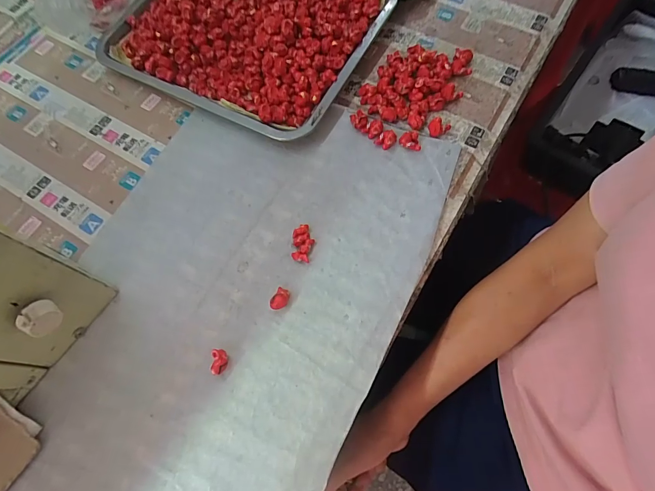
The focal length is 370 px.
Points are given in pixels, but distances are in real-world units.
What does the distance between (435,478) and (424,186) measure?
0.328 meters

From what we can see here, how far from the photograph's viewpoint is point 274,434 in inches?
11.77

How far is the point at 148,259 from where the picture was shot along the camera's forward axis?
366 millimetres

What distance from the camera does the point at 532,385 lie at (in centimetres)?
35.8

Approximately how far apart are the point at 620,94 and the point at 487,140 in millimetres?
537

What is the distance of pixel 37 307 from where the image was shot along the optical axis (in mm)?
271

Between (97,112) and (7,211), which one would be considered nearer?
(7,211)

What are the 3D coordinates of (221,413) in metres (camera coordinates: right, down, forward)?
(-0.088, 0.139, 0.306)

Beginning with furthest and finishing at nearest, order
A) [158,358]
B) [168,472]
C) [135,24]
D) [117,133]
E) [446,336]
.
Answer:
[135,24] > [117,133] > [446,336] > [158,358] > [168,472]

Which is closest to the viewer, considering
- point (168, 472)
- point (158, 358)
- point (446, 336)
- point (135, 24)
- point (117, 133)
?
point (168, 472)

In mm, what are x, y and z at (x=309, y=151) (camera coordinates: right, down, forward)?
(-20, -103, 403)

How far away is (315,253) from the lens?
0.359 m

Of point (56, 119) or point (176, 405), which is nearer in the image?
point (176, 405)

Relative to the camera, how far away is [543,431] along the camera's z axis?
0.350 meters

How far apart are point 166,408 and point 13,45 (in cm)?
52.9

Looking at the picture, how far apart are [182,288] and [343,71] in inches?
11.42

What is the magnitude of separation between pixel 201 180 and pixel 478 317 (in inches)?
12.70

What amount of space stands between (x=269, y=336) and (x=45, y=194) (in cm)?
29.9

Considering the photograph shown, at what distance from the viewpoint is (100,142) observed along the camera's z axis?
42.6cm

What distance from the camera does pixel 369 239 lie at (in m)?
0.361

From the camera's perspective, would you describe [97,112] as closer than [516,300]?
No

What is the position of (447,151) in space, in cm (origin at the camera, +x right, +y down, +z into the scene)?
(12.8, -10.0, 39.3)

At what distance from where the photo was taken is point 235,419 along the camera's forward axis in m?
0.304
